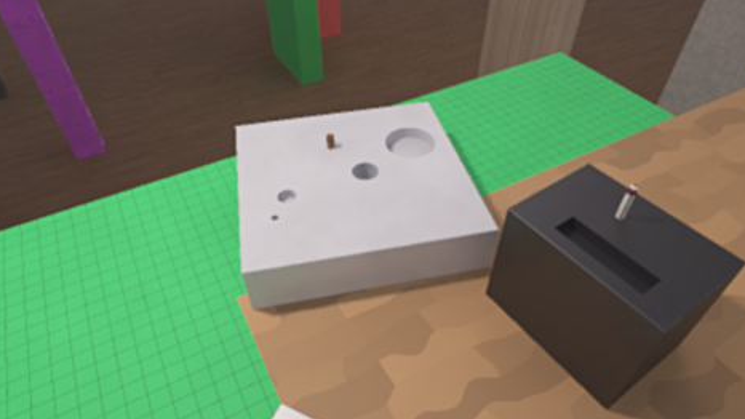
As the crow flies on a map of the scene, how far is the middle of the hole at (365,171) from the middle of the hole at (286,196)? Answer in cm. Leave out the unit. 5.8
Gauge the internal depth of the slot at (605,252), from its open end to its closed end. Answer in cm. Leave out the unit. 0.8
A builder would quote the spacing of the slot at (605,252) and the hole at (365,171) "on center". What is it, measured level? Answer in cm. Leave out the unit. 16.0
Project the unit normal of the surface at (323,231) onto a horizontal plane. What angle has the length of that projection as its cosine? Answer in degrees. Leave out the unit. 90
